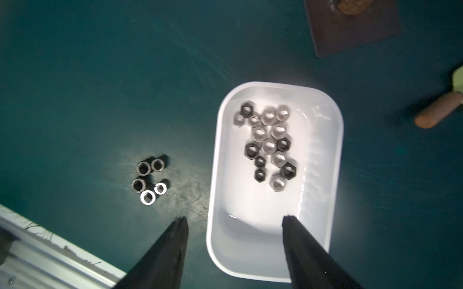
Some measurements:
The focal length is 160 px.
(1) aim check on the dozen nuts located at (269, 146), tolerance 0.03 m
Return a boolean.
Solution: false
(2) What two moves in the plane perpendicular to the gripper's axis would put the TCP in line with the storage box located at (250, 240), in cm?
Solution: right 3.2 cm, down 17.4 cm
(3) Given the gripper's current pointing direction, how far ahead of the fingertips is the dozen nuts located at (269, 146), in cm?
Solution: ~17.7 cm
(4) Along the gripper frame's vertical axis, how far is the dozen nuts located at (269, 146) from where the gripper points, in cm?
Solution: down 4.1 cm
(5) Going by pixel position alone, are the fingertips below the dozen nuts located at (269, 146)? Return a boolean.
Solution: true
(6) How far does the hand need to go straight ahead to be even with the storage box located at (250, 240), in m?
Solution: ~0.112 m
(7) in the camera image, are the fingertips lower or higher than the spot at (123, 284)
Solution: higher
